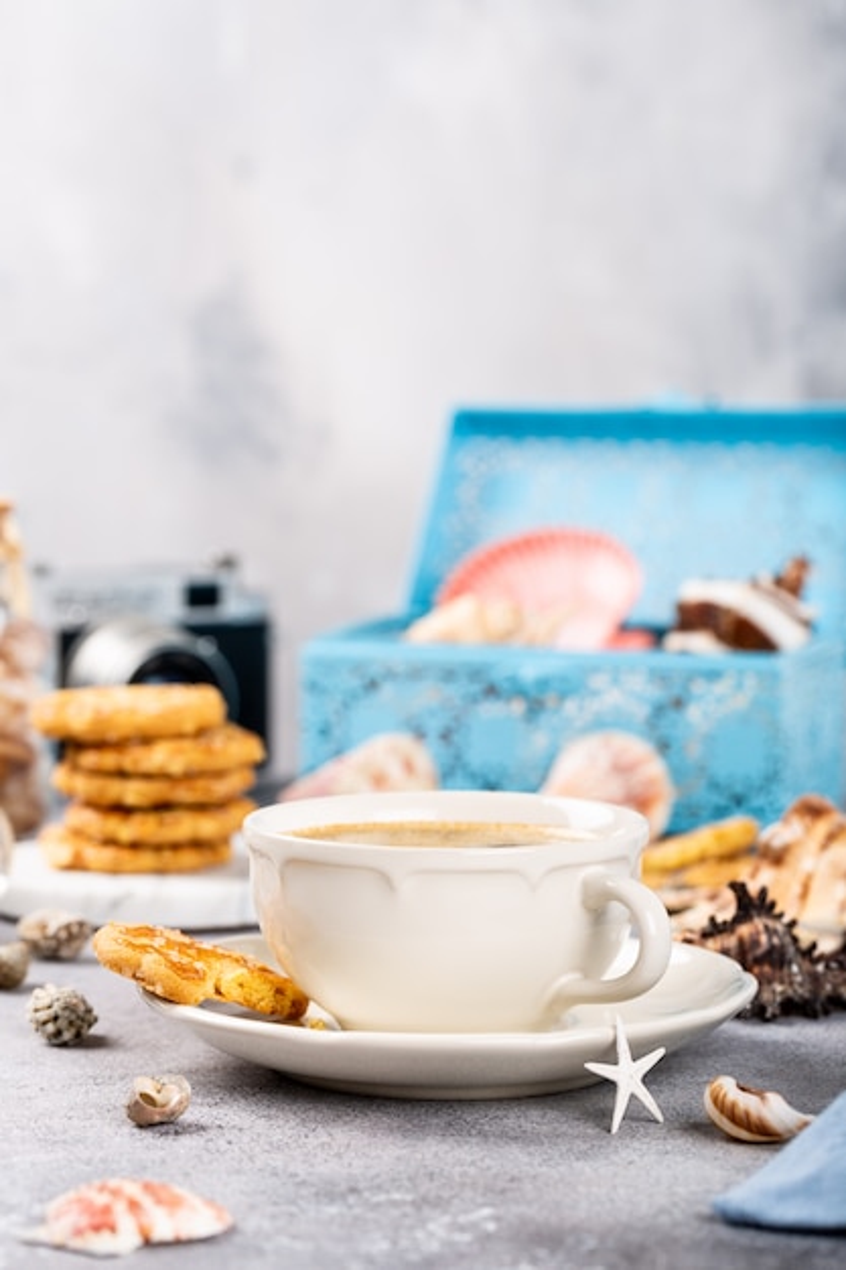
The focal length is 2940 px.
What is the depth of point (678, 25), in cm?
168.0
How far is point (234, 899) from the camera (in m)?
0.908
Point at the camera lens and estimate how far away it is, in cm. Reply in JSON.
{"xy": [149, 658], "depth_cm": 123.4}
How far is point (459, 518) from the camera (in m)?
1.400
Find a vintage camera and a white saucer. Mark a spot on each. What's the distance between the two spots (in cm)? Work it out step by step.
Vintage camera: pixel (165, 633), depth ≈ 125.5 cm
White saucer: pixel (471, 1051), depth ≈ 65.3 cm
Gap in the image plane ≈ 15.2 cm
Depth gap = 125.5 - 65.3 = 60.2 cm
Straight-line distance = √(gap in the image plane² + depth gap²) = √(15.2² + 60.2²) = 62.1 cm
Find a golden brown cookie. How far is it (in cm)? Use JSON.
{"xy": [195, 970], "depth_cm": 69.5}
